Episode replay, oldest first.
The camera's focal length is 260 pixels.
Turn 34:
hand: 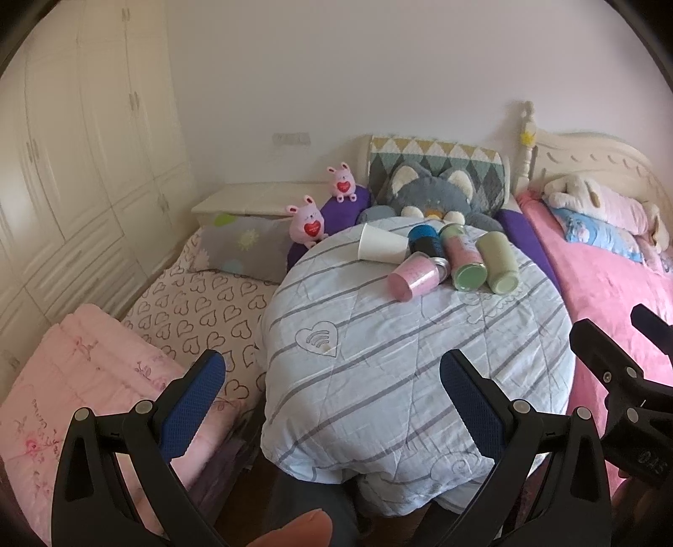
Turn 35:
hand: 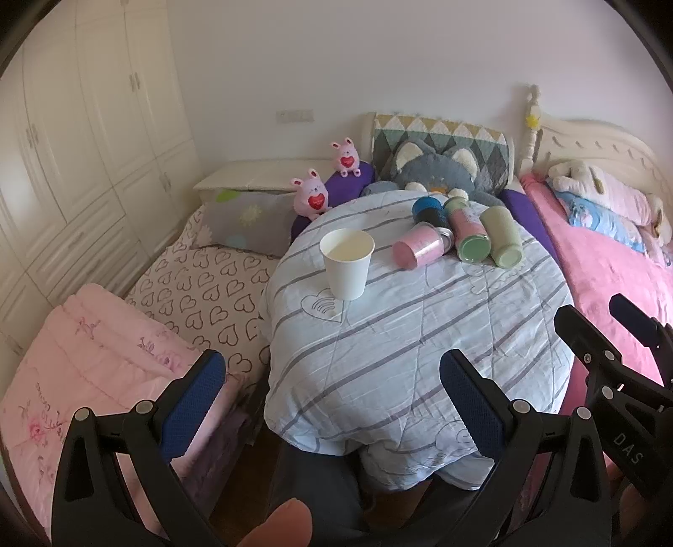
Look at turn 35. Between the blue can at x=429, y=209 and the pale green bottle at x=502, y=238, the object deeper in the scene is the blue can.
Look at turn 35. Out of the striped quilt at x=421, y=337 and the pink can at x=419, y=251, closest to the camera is the striped quilt.
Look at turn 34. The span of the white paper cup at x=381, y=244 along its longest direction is 0.091 m.
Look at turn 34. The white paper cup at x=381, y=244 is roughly 0.060 m across.
